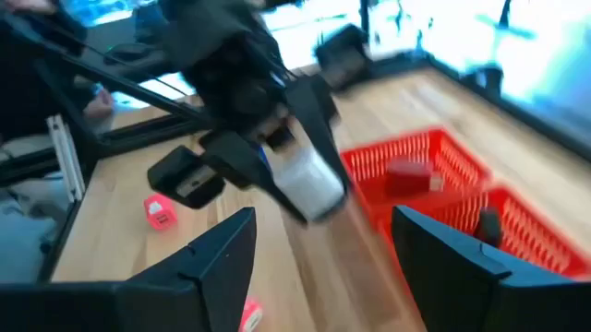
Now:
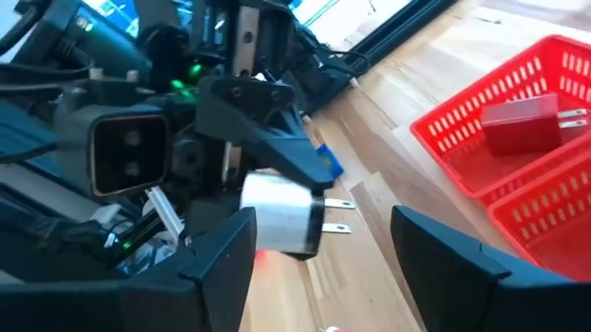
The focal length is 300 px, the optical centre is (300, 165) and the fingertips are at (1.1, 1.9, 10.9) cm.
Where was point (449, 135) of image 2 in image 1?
[363, 169]
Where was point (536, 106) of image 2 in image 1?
[421, 169]
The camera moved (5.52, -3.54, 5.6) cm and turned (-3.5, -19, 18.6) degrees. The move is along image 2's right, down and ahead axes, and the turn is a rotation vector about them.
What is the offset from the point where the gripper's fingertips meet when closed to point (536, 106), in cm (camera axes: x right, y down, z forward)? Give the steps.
Match in image 1: (421, 169)
Lens distortion: small
With the camera's turn undone = (421, 169) rotated by (3.5, 19, -18.6) degrees = (550, 83)
Shift in y = 83 - 106 = -23 px
Pixels from centre = 83 - 165 = -82 px
Depth = (focal length · move down - pixels from centre · move ahead) / shift = (300 · (-3.54) - (-82) · 5.6) / (-23) = (-1062 - (-459.2)) / (-23) = -602.8 / (-23) = 26.2 cm
Right of the camera ≈ 21.0 cm
Down from the camera ≈ -5.2 cm
From the fingertips = (right, down, depth) - fingertips = (21.0, -5.2, 26.2) - (1.1, 1.9, 10.9) = (19.9, -7.1, 15.3) cm
Between the fingers? no
